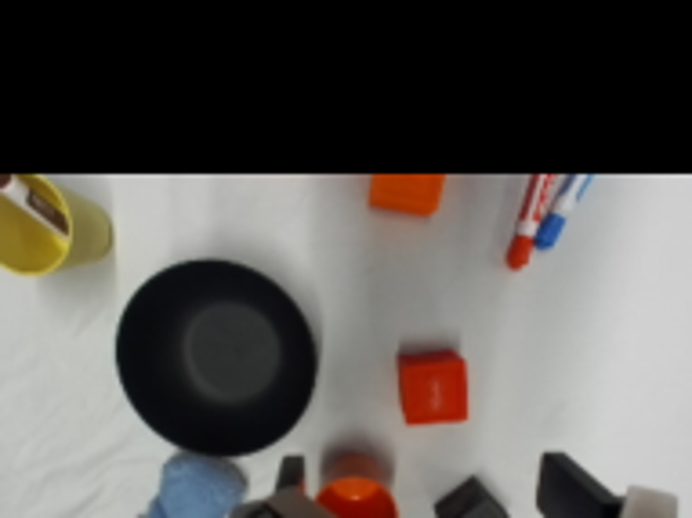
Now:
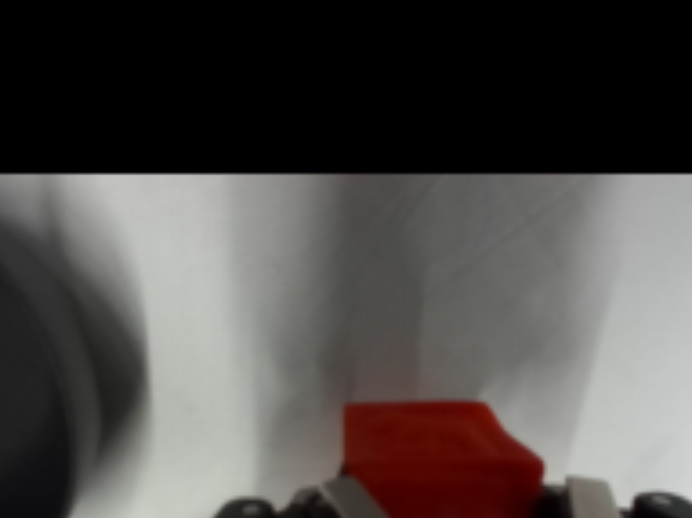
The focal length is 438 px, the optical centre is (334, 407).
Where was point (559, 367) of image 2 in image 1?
[506, 363]
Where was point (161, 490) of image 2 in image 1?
[317, 416]
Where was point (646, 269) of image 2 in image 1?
[543, 321]
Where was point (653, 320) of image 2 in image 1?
[548, 343]
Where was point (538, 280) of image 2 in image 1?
[495, 324]
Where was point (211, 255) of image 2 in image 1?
[354, 310]
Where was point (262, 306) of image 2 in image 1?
[373, 332]
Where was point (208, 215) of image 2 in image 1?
[355, 294]
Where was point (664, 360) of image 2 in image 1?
[555, 362]
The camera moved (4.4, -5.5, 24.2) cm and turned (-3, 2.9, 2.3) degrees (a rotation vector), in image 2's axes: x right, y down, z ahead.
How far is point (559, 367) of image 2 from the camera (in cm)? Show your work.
In image 1: (506, 363)
Lens distortion: small
Without the rotation = (506, 363) rotated by (3, -2.9, -2.3) degrees = (480, 334)
Parallax in x = 480 - 559 = -79 px
Pixels from centre = 480 - 334 = 146 px
Depth = (focal length · move right - pixels from centre · move ahead) / parallax = (438 · 4.4 - 146 · 24.2) / (-79) = (1927.2 - 3533.2) / (-79) = -1606 / (-79) = 20.3 cm
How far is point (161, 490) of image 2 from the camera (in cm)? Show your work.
In image 1: (317, 416)
Lens distortion: small
Without the rotation = (317, 416) rotated by (3, -2.9, -2.3) degrees = (295, 394)
Parallax in x = 295 - 161 = 134 px
Pixels from centre = 295 - 334 = -39 px
Depth = (focal length · move right - pixels from centre · move ahead) / parallax = (438 · 4.4 - (-39) · 24.2) / 134 = (1927.2 - (-943.8)) / 134 = 2871 / 134 = 21.4 cm
